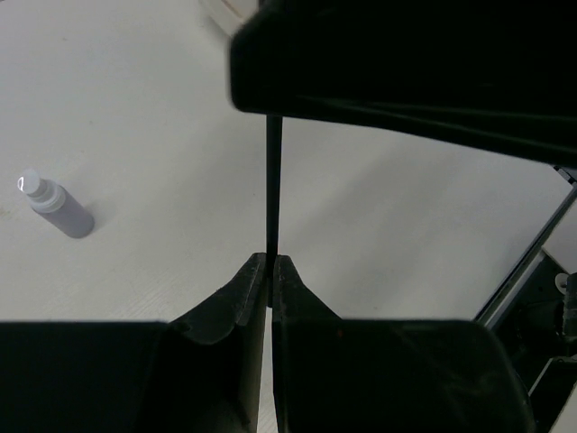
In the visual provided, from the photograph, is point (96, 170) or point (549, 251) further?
point (549, 251)

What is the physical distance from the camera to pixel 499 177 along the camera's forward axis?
1.657 feet

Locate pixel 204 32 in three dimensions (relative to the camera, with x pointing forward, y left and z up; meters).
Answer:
(0.491, 0.113, 0.265)

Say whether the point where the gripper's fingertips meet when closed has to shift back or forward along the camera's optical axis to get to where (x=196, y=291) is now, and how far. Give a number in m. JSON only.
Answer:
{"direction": "forward", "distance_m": 0.224}

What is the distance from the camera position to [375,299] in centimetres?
40.9

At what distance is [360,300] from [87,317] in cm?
28.9

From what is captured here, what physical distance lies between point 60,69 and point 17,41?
6.5cm

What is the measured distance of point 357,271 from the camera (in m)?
0.415

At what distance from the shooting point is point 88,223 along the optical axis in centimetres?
36.3

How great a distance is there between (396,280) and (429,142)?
0.704 ft

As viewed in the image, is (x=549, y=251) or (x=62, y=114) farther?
(x=549, y=251)

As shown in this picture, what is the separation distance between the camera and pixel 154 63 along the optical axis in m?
0.459

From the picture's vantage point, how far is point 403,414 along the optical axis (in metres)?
0.029

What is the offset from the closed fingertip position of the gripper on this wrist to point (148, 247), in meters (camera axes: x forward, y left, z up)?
(0.230, 0.142, -0.011)

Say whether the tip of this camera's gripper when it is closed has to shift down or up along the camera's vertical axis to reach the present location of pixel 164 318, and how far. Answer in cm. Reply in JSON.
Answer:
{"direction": "down", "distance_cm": 8.2}

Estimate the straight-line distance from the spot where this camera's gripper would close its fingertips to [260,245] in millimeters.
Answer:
256

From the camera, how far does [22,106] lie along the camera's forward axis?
1.330 ft

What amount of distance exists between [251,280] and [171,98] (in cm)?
39.9

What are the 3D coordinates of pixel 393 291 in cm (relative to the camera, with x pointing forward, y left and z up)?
(41.6, -12.8, -8.2)

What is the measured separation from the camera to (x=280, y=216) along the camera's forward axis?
42.0 cm

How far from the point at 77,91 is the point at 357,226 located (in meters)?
0.379

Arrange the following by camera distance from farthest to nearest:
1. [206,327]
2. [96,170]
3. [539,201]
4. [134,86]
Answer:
[539,201]
[134,86]
[96,170]
[206,327]

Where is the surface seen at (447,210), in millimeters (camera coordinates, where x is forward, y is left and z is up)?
(468, -217, 15)

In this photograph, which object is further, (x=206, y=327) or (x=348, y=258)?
(x=348, y=258)

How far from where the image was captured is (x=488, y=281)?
0.445 meters

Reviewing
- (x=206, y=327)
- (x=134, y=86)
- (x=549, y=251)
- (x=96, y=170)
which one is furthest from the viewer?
(x=549, y=251)

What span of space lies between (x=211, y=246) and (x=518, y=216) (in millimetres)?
422
